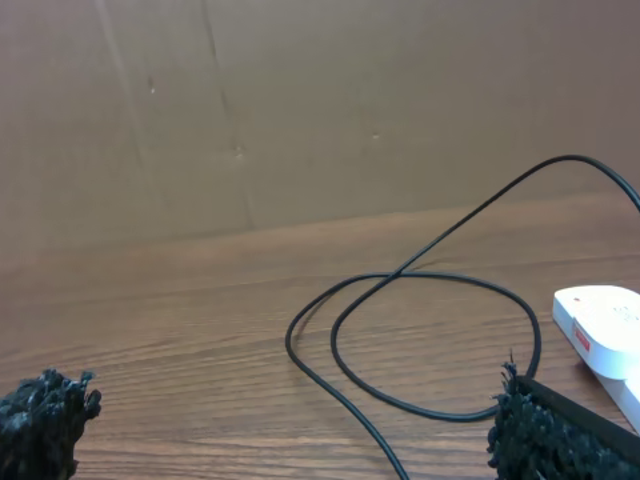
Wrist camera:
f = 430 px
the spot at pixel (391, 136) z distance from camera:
23.1 in
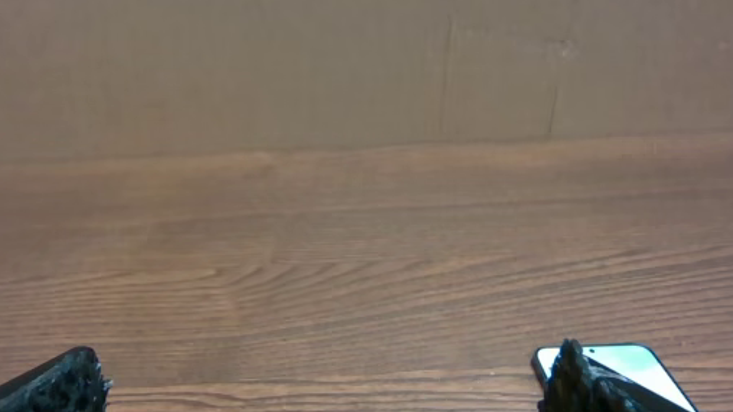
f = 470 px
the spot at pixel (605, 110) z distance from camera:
25.0 in
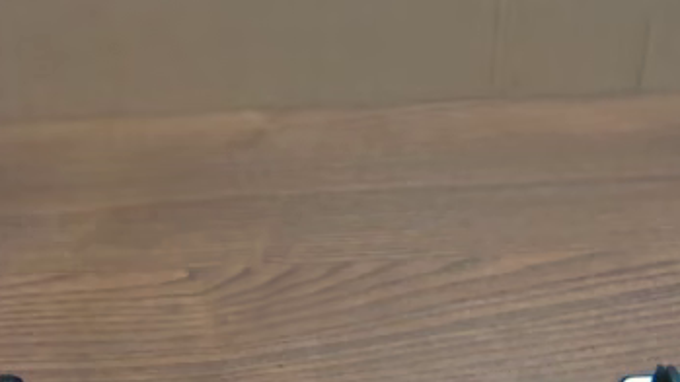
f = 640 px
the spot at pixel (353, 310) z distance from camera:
14.3 in
